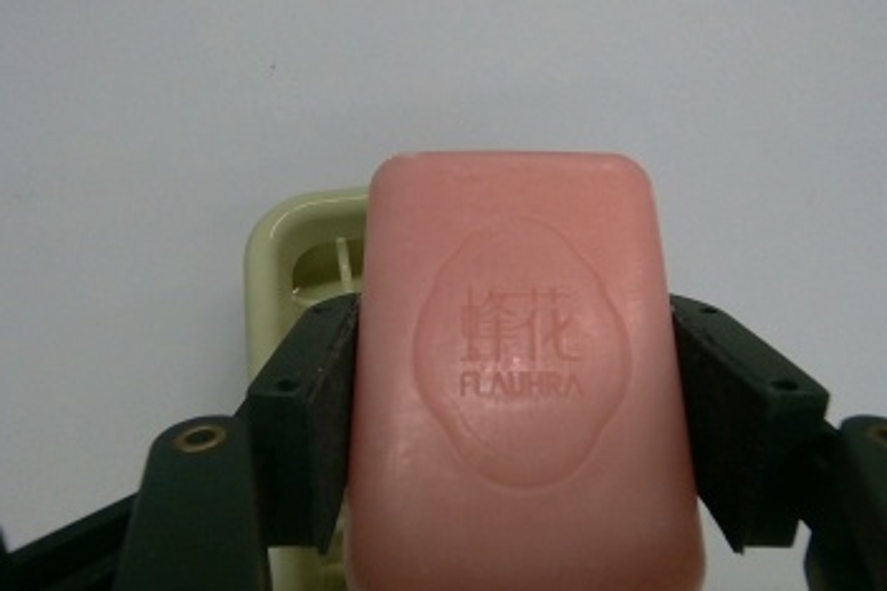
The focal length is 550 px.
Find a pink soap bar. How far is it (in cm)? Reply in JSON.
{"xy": [521, 488], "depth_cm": 6.7}
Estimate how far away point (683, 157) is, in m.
0.210
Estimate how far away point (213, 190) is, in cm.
18.8
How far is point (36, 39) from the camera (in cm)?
21.3
